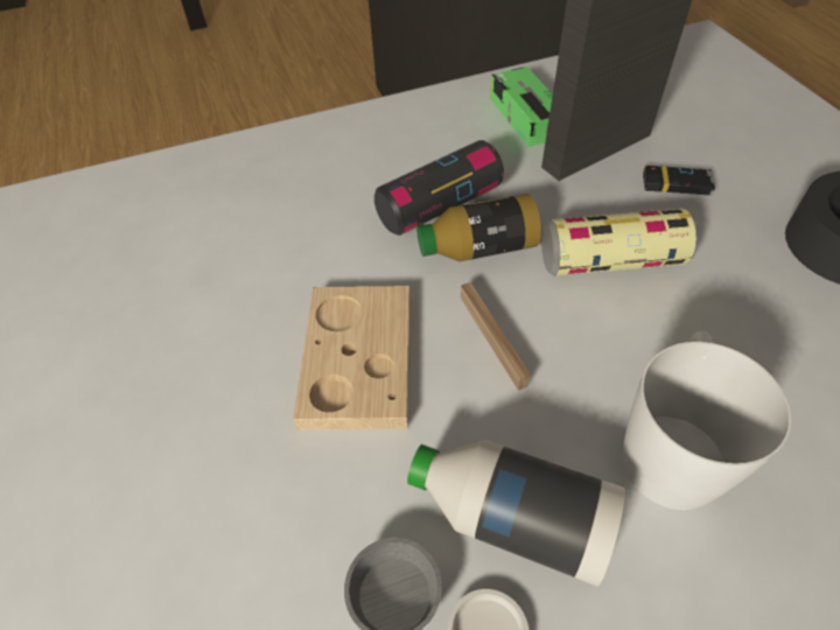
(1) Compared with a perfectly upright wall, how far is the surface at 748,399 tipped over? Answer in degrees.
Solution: 4 deg
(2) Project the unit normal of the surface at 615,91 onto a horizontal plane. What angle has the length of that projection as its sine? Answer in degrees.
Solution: 90 deg
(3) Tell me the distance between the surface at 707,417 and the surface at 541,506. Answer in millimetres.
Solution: 170 mm
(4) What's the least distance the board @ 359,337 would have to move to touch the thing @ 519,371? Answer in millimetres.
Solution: 47 mm
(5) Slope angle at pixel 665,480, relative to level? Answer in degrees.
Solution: 84 deg
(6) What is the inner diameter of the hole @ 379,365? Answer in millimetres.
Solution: 25 mm
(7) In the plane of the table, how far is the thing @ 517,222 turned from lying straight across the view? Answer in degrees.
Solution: 13 deg
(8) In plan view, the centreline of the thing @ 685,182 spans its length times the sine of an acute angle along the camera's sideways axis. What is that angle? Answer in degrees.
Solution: 80 deg
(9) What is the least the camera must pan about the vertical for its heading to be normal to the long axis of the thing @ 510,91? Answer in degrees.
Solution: 70 deg
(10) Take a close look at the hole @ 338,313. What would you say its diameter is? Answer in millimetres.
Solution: 42 mm
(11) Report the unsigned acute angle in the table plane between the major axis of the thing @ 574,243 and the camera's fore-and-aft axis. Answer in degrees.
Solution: 87 deg
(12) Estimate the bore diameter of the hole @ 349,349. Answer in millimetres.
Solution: 14 mm
